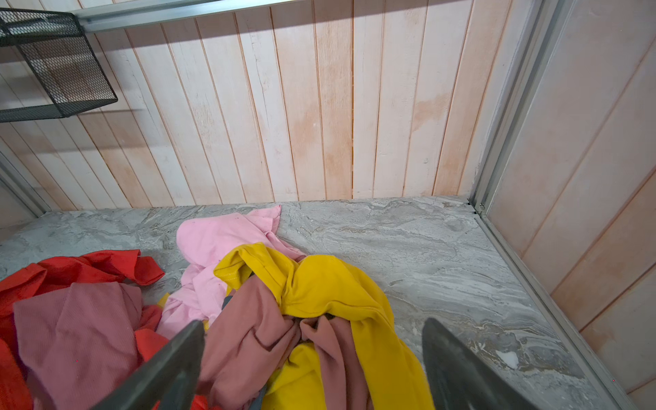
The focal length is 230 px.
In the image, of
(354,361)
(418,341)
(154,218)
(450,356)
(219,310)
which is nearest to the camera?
(450,356)

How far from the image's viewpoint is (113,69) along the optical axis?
0.47 metres

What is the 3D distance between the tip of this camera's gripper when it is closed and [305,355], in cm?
18.9

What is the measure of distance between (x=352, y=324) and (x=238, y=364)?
128mm

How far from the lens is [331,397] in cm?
19.6

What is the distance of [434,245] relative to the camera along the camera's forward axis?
1.350 feet

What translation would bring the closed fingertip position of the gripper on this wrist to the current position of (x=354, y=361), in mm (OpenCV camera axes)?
(42, 94, 126)

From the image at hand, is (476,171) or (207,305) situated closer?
(207,305)

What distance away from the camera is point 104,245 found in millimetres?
511

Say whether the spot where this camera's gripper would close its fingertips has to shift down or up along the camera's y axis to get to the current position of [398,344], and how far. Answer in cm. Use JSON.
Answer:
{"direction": "down", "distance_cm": 7.5}

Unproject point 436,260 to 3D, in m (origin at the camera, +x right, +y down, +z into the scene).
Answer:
(0.209, 0.093, 0.387)

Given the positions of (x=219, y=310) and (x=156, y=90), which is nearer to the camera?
(x=219, y=310)

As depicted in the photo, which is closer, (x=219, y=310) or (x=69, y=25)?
(x=219, y=310)

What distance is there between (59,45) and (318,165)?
1.837 ft

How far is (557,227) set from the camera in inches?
14.12

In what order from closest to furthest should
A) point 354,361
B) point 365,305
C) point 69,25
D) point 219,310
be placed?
point 354,361, point 365,305, point 219,310, point 69,25

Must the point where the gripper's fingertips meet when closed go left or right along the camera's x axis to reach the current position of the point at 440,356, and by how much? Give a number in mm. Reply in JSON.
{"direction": "right", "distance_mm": 47}

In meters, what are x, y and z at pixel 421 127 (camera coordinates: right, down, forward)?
(0.222, -0.142, 0.467)

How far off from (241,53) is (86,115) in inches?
15.94

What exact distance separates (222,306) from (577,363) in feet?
1.40

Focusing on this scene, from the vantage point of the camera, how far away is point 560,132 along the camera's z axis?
1.131 ft

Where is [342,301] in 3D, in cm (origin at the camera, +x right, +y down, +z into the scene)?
(3.4, 10.7, 26.2)

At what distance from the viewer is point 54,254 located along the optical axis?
1.659 ft

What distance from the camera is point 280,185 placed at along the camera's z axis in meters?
0.57

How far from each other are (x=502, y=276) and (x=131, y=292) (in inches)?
22.21

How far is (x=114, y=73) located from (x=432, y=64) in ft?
2.07

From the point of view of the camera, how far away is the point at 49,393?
0.778 ft
